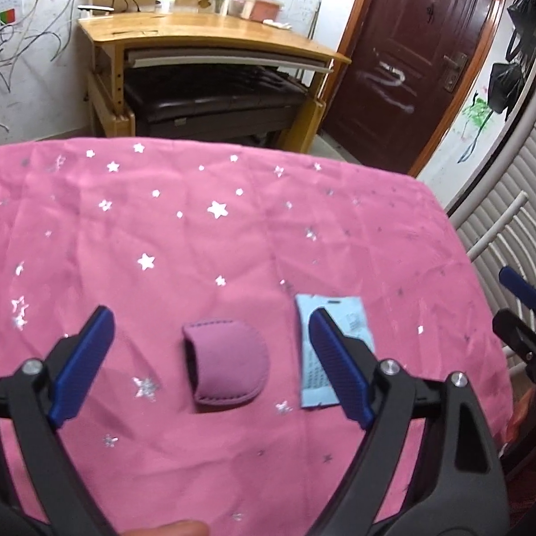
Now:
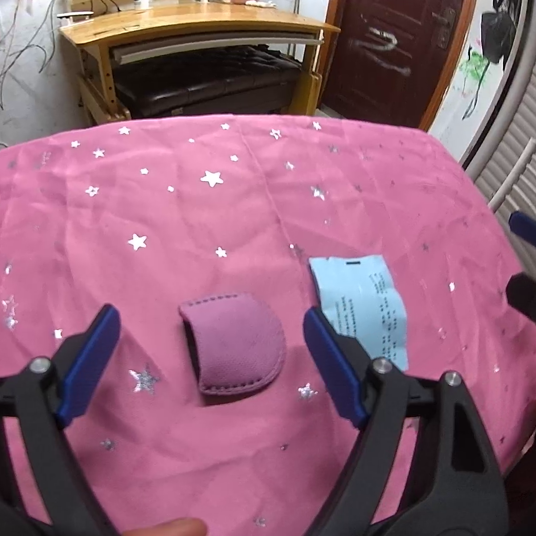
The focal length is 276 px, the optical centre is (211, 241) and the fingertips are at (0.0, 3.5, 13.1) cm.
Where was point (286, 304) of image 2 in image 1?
[272, 332]
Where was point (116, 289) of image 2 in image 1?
[123, 303]
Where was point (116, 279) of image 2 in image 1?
[125, 294]
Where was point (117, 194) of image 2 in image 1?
[129, 211]
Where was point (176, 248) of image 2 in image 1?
[181, 272]
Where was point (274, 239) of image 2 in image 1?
[268, 273]
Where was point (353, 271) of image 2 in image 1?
[333, 309]
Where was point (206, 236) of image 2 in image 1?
[208, 264]
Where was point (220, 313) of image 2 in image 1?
[217, 335]
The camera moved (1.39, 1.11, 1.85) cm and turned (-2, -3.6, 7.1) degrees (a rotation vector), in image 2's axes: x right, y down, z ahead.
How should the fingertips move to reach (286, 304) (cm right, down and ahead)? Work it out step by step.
In image 1: (272, 332)
Lens distortion: too large to triangulate
Depth ≈ 13.7 cm
Right of the camera ≈ 3.9 cm
Down from the camera ≈ 3.3 cm
Offset = (right, down, depth) − fingertips = (3.9, 3.3, 13.7) − (0.0, 3.5, 13.1) = (3.9, -0.2, 0.6) cm
Between the fingers? maybe
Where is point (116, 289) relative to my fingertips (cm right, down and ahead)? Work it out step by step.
In image 1: (123, 303)
Lens distortion: small
With the camera's turn undone = (123, 303) rotated by (2, 3.6, -7.1) degrees = (150, 301)
Disparity in x = 150 − 116 = 34 px
Pixels from centre = 150 − 211 = -61 px
Depth = (focal length × move right − pixels from centre × move ahead) ÷ disparity = (276 × 1.39 − (-61) × 1.85) ÷ 34 = (383.64 − (-112.85)) ÷ 34 = 496.49 ÷ 34 = 14.6 cm
Right of the camera ≈ -5.3 cm
Down from the camera ≈ 2.7 cm
Offset = (right, down, depth) − fingertips = (-5.3, 2.7, 14.6) − (0.0, 3.5, 13.1) = (-5.3, -0.8, 1.5) cm
Between the fingers? no
